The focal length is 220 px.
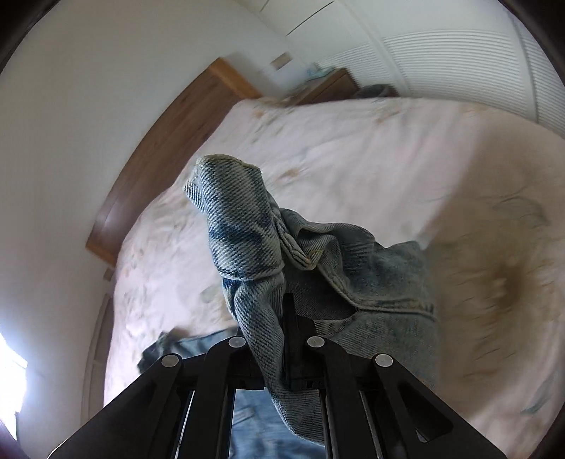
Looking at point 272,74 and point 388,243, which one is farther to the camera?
point 272,74

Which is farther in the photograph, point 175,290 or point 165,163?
point 165,163

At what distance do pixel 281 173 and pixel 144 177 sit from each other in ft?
4.14

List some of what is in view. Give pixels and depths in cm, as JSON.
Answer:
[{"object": "bedside cabinet", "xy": [328, 81], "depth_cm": 102.1}]

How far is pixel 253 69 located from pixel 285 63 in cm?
24.9

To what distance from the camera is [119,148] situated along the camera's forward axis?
110.3 centimetres

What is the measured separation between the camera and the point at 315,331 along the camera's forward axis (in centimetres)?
8.7

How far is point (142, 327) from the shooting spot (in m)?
0.61

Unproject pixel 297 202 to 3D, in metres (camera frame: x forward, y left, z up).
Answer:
(0.355, -0.030, 0.064)

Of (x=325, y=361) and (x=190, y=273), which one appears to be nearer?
(x=325, y=361)

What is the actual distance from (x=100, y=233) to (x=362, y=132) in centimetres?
182.9

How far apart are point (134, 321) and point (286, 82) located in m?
1.72

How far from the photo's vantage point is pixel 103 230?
1280 millimetres

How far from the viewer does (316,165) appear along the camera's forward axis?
371mm

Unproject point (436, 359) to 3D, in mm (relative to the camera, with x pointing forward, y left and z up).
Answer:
(111, -117, -89)

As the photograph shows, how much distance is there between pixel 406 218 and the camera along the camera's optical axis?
0.20 metres

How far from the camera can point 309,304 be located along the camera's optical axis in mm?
116

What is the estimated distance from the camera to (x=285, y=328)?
89 mm
